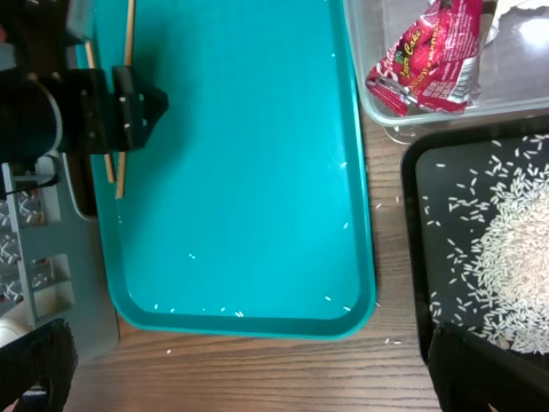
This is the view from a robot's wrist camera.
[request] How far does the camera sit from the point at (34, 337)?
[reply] Approx. 7.7 cm.
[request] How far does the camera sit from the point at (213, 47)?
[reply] Approx. 36.4 cm.
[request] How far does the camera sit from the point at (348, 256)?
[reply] Approx. 33.8 cm.
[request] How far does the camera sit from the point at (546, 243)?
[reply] Approx. 28.3 cm.
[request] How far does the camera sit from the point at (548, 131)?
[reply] Approx. 27.7 cm.
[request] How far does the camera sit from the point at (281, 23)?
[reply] Approx. 33.8 cm.
